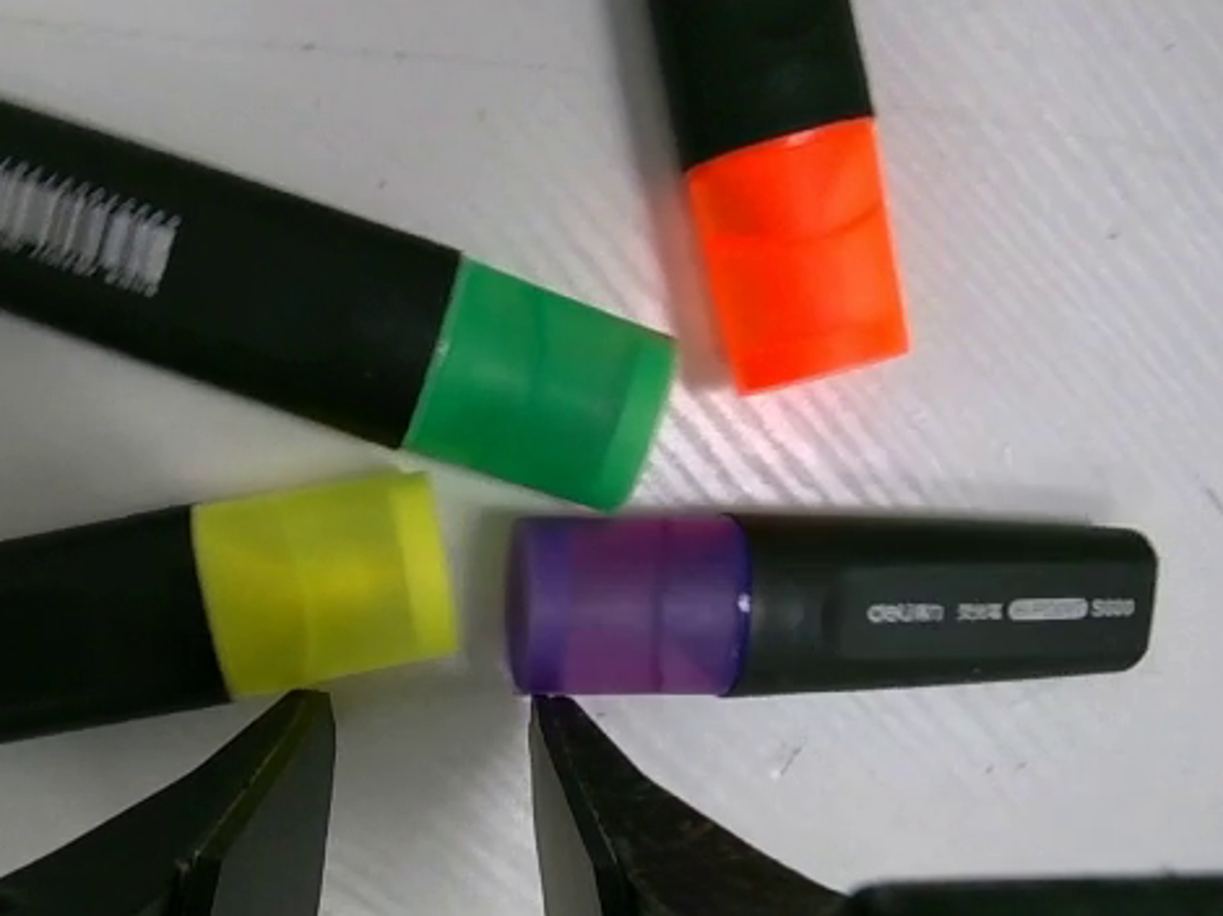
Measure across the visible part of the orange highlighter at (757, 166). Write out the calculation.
Physical size: about 2.6 cm
Opposite edges: (687, 181), (876, 142)
Size in pixels = sqrt((876 - 687)^2 + (181 - 142)^2) = 193 px
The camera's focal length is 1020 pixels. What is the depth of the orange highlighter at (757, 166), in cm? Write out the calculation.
Distance from the camera = focal length * physical size / size in pixels = 1020 * 2.6 / 193 = 13.7 cm
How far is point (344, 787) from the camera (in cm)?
15.8
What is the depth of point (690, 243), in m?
0.150
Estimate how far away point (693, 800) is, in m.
0.169
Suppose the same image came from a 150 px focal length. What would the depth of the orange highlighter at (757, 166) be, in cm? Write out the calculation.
Distance from the camera = focal length * physical size / size in pixels = 150 * 2.6 / 193 = 2.0 cm
